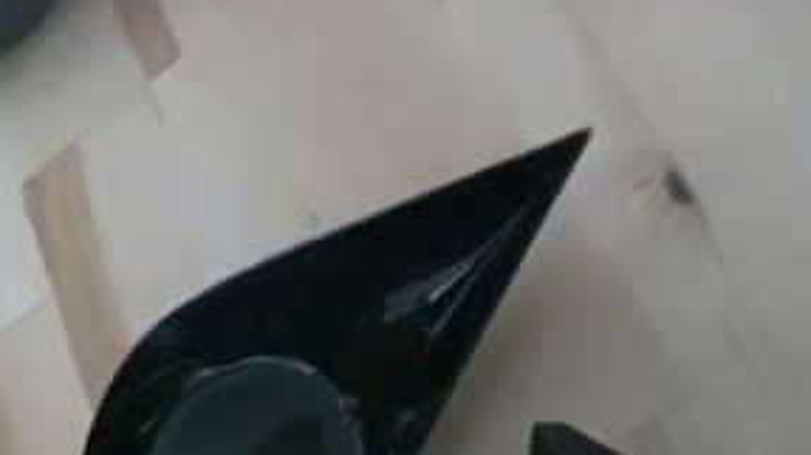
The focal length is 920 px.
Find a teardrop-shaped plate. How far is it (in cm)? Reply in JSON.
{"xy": [329, 337], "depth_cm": 12.6}
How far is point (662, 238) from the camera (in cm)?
12.5
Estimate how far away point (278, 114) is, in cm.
16.0
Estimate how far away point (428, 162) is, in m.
0.145
